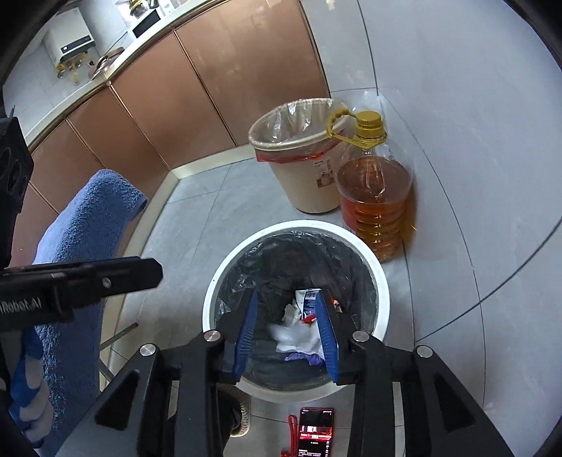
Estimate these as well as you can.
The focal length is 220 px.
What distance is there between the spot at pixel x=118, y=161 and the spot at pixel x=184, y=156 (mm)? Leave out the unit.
360

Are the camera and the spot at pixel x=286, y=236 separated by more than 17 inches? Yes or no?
No.

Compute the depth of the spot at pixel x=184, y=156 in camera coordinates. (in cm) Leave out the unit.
98.6

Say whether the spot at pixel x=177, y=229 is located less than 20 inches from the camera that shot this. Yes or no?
No.

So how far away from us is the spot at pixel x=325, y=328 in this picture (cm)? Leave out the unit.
9.1

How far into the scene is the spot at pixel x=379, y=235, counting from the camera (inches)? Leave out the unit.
17.2

